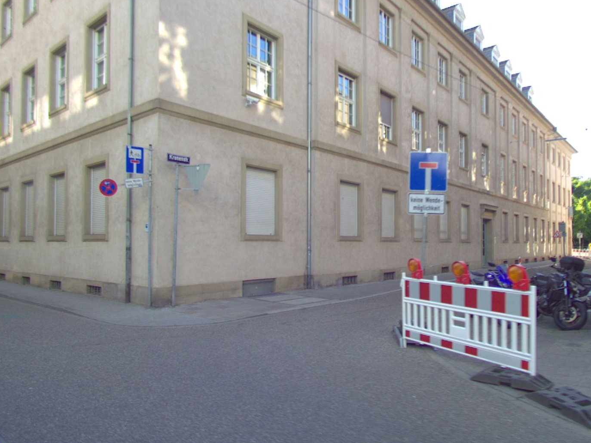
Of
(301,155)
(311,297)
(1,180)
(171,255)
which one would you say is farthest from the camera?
(1,180)

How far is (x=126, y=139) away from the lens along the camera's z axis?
39.5 ft

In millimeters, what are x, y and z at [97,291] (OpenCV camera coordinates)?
(-5763, 2017, 13144)

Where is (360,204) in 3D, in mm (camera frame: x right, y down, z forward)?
(2574, -663, 16661)

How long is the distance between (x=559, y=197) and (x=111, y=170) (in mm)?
48194

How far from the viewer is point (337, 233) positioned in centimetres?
1550

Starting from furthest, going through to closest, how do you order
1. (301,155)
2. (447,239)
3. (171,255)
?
(447,239) > (301,155) > (171,255)

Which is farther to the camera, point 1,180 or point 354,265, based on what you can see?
point 1,180

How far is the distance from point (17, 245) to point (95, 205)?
6.54 metres

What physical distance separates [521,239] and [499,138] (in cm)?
869

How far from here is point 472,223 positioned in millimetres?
25392

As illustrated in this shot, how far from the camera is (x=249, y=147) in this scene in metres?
13.0

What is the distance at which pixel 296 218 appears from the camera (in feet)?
47.2

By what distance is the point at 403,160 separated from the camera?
19.2 metres

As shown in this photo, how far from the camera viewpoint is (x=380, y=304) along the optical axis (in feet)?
37.6

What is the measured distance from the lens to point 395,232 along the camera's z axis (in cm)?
1876

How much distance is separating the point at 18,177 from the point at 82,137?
6203 mm

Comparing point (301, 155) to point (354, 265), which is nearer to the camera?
point (301, 155)

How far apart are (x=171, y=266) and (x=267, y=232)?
3535mm

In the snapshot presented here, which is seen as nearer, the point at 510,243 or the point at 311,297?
the point at 311,297

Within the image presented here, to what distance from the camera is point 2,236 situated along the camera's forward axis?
19674mm

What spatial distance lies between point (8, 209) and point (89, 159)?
25.0ft

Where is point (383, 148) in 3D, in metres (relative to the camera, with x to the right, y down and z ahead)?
(3.83, -3.07, 18.25)
